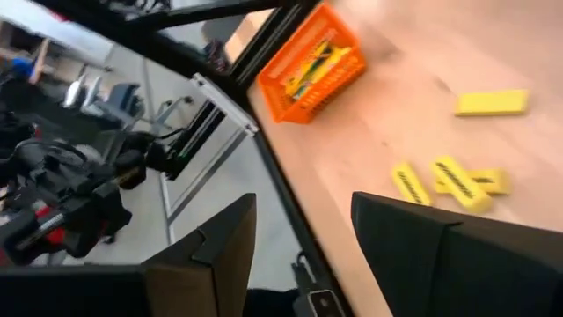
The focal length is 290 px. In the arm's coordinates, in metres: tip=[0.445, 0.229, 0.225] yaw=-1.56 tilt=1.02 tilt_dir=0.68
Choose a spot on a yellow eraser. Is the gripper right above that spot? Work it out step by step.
Yellow eraser: pixel (450, 173)
Going straight down, the gripper lands at: (470, 243)
Gap right in the image ≈ 0.001 m
Gap up in the image ≈ 0.064 m
Image right, in the arm's axes = (cos(yaw), sin(yaw)) = (cos(-1.56), sin(-1.56)) = (0.011, -1.000)
Image up, in the arm's axes = (-sin(yaw), cos(yaw)) = (1.000, 0.011)
Move = gap right × image right + gap up × image up = 0.001 × (0.011, -1.000) + 0.064 × (1.000, 0.011) = (0.064, 0.000) m
Target = tip + move = (0.445, 0.229) + (0.064, 0.000) = (0.509, 0.229) m
Length of the move = √(0.064² + 0.000²) = 0.064 m
Lined up (within 0.02 m)? 0.064 ≥ 0.02, so no
